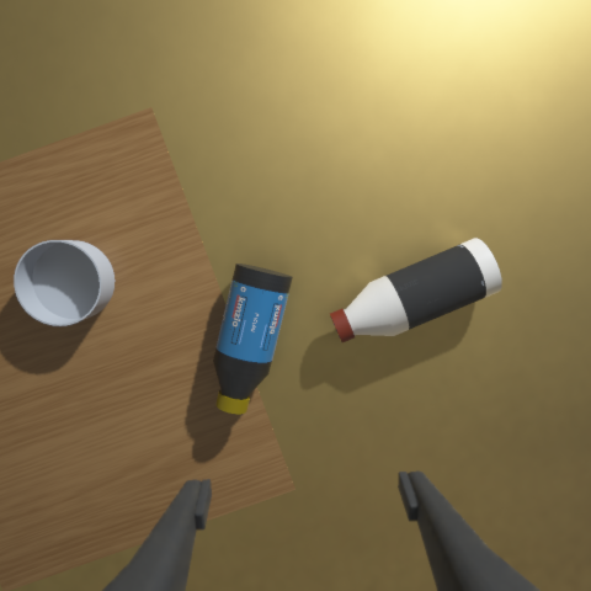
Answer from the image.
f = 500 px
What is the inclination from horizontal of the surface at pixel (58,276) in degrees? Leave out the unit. 0
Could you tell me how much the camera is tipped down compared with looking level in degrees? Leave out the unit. 84
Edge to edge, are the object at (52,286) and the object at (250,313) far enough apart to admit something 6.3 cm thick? yes
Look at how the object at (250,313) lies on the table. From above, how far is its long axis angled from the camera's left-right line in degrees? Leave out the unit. 76
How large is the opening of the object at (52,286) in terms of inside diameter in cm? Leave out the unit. 7.4
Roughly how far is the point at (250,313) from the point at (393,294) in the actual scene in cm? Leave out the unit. 12.6
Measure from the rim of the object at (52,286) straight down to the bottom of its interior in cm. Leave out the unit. 3.0
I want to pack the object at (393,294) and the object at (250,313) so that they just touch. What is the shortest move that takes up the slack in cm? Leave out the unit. 4.1
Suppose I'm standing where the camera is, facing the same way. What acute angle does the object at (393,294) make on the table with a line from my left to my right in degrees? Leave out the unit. 23
